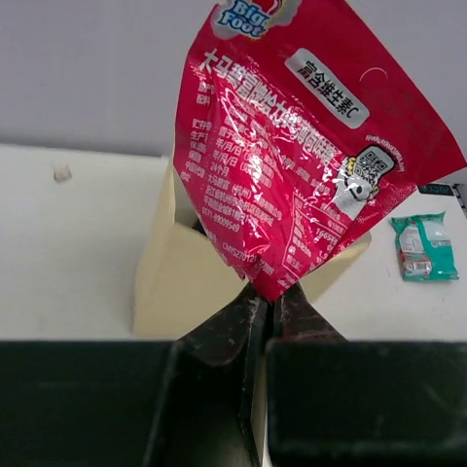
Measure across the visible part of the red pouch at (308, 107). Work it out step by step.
True size ~ 6.8 cm
Endpoints: (186, 193), (388, 52)
Apparent size = sqrt((388 - 186)**2 + (193 - 52)**2) = 246 px
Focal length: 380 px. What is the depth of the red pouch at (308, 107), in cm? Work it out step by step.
Depth = focal length * true size / apparent size = 380 * 6.8 / 246 = 10.5 cm
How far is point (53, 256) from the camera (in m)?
0.522
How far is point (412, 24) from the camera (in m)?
0.544
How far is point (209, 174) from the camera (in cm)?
10.8
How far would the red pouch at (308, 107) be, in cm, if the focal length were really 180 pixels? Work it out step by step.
Depth = focal length * true size / apparent size = 180 * 6.8 / 246 = 5.0 cm
